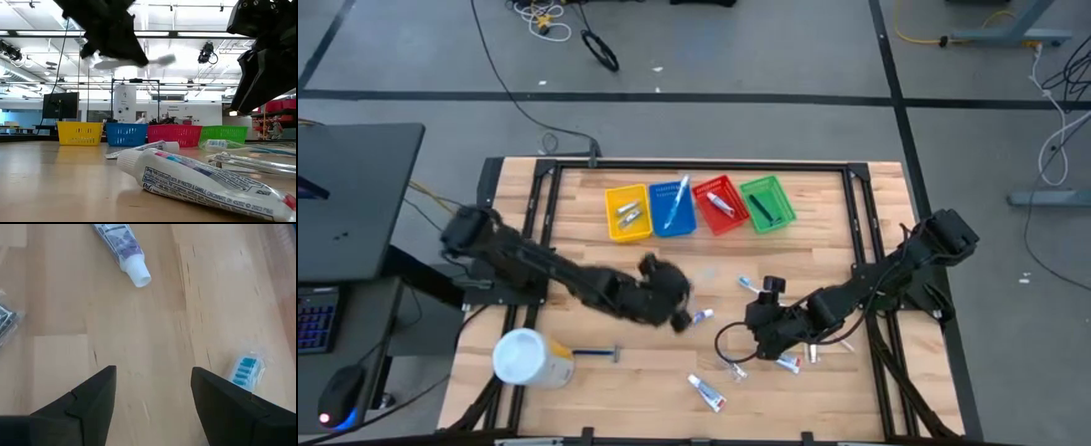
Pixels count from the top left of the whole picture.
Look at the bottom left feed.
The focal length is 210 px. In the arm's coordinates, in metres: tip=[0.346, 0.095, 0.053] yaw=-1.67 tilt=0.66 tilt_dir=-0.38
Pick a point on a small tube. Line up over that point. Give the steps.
Small tube: pixel (116, 244)
Where the gripper would land: (134, 383)
Offset right in the image ≈ -0.020 m
Offset up in the image ≈ 0.113 m
Image right, in the arm's axes = (cos(yaw), sin(yaw)) = (cos(-1.67), sin(-1.67)) = (-0.099, -0.995)
Image up, in the arm's axes = (-sin(yaw), cos(yaw)) = (0.995, -0.099)
Move = offset right × image right + offset up × image up = -0.020 × (-0.099, -0.995) + 0.113 × (0.995, -0.099) = (0.114, 0.009) m
New position = tip + move = (0.346, 0.095) + (0.114, 0.009) = (0.460, 0.104) m
Distance to move = √(0.114² + 0.009²) = 0.114 m
Already lined up (within 0.02 m)? 0.114 ≥ 0.02, so no
